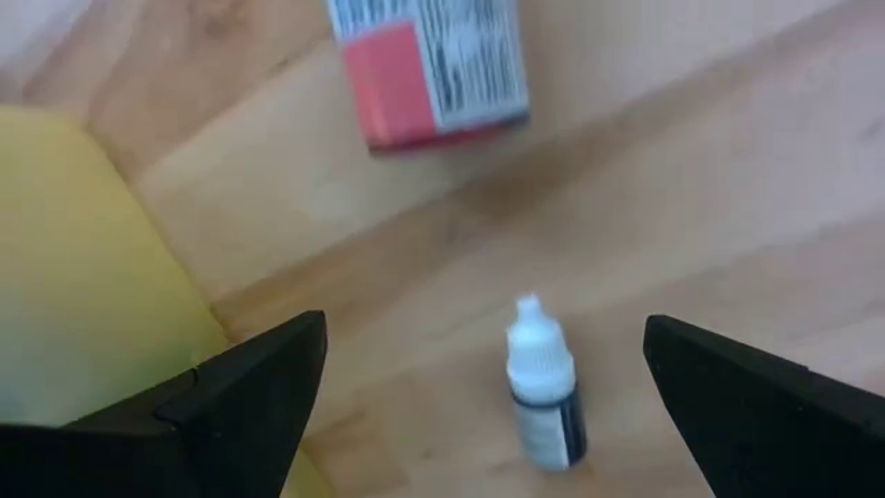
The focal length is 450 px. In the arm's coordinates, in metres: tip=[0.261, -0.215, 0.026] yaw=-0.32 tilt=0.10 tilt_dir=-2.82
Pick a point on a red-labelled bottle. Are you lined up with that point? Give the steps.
Red-labelled bottle: pixel (432, 62)
Spot straight below the gripper: (487, 291)
Error right in the image ≈ -0.011 m
Error up in the image ≈ 0.061 m
Image right, in the arm's axes = (cos(yaw), sin(yaw)) = (cos(-0.32), sin(-0.32)) = (0.949, -0.315)
Image up, in the arm's axes = (-sin(yaw), cos(yaw)) = (0.315, 0.949)
Move = error right * image right + error up * image up = -0.011 * (0.949, -0.315) + 0.061 * (0.315, 0.949) = (0.009, 0.061) m
New position = tip + move = (0.261, -0.215) + (0.009, 0.061) = (0.270, -0.154) m
Length of the move = sqrt(0.009^2 + 0.061^2) = 0.062 m
Lined up (within 0.02 m)? 0.062 >= 0.02, so no
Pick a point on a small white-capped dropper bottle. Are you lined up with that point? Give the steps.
Small white-capped dropper bottle: pixel (542, 392)
Spot straight below the gripper: (487, 291)
Error right in the image ≈ 0.015 m
Error up in the image ≈ -0.019 m
Image right, in the arm's axes = (cos(yaw), sin(yaw)) = (cos(-0.32), sin(-0.32)) = (0.949, -0.315)
Image up, in the arm's axes = (-sin(yaw), cos(yaw)) = (0.315, 0.949)
Move = error right * image right + error up * image up = 0.015 * (0.949, -0.315) + (-0.019) * (0.315, 0.949) = (0.008, -0.023) m
New position = tip + move = (0.261, -0.215) + (0.008, -0.023) = (0.269, -0.238) m
Length of the move = sqrt(0.008^2 + (-0.023)^2) = 0.024 m
Lined up (within 0.02 m)? 0.024 >= 0.02, so no
